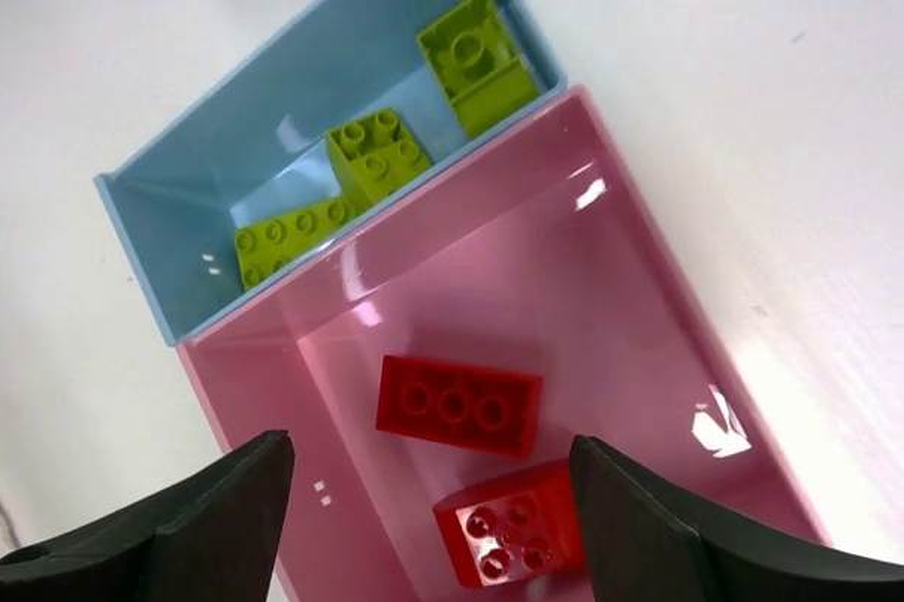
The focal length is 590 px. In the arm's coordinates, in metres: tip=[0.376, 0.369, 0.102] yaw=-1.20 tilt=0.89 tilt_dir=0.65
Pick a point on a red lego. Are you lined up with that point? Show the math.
Red lego: pixel (457, 404)
Spot straight below the gripper: (497, 417)
Error right in the image: about -0.017 m
Error up in the image: about 0.004 m
Image right, in the arm's axes = (cos(yaw), sin(yaw)) = (cos(-1.20), sin(-1.20)) = (0.362, -0.932)
Image up, in the arm's axes = (-sin(yaw), cos(yaw)) = (0.932, 0.362)
Move = error right * image right + error up * image up = -0.017 * (0.362, -0.932) + 0.004 * (0.932, 0.362) = (-0.002, 0.017) m
New position = tip + move = (0.376, 0.369) + (-0.002, 0.017) = (0.374, 0.386) m
Length of the move = sqrt((-0.002)^2 + 0.017^2) = 0.017 m
Lined up (within 0.02 m)? 0.017 < 0.02, so yes
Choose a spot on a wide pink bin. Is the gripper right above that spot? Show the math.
Wide pink bin: pixel (523, 262)
Spot straight below the gripper: (497, 417)
Error right in the image: about 0.007 m
Error up in the image: about 0.063 m
Image right, in the arm's axes = (cos(yaw), sin(yaw)) = (cos(-1.20), sin(-1.20)) = (0.362, -0.932)
Image up, in the arm's axes = (-sin(yaw), cos(yaw)) = (0.932, 0.362)
Move = error right * image right + error up * image up = 0.007 * (0.362, -0.932) + 0.063 * (0.932, 0.362) = (0.061, 0.016) m
New position = tip + move = (0.376, 0.369) + (0.061, 0.016) = (0.437, 0.385) m
Length of the move = sqrt(0.061^2 + 0.016^2) = 0.063 m
Lined up (within 0.02 m)? 0.063 >= 0.02, so no
